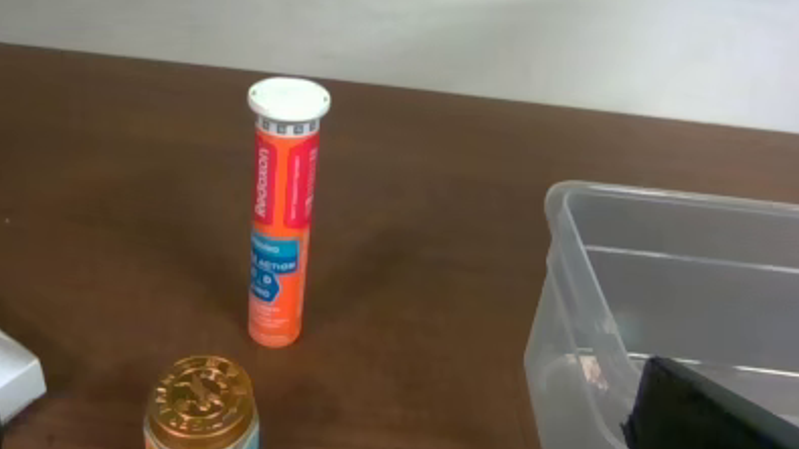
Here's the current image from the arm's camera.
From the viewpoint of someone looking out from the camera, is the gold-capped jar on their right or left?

left

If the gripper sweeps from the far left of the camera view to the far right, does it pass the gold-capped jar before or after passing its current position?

before

